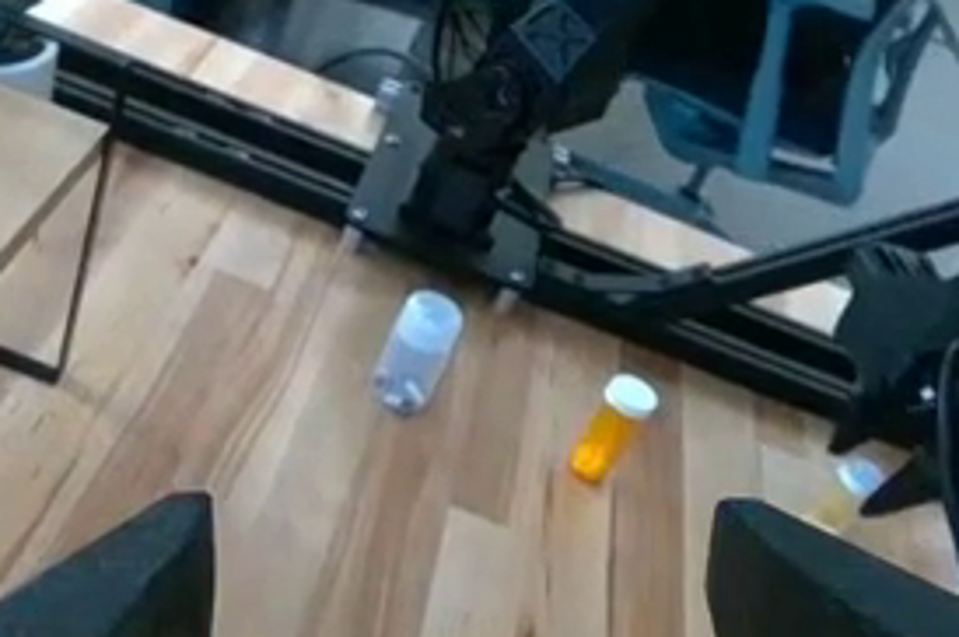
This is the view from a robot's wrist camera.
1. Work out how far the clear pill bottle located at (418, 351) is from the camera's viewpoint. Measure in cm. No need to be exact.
~61 centimeters
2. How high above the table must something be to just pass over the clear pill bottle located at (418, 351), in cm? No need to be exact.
~6 centimeters
